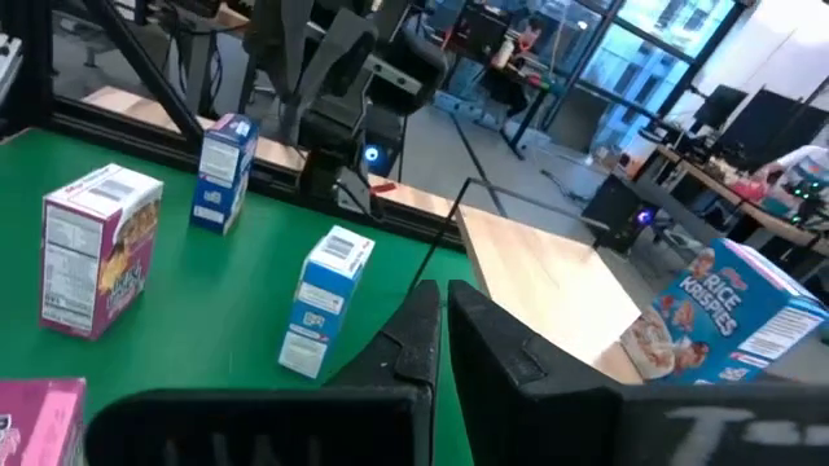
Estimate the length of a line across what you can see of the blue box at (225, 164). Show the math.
Actual size ≈ 13.5 cm
Edges: (212, 229), (235, 115)
Size in pixels = sqrt((235 - 212)^2 + (229 - 115)^2) = 116 px
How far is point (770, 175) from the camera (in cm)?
280.8
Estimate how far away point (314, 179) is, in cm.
60.3
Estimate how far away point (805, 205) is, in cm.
260.9
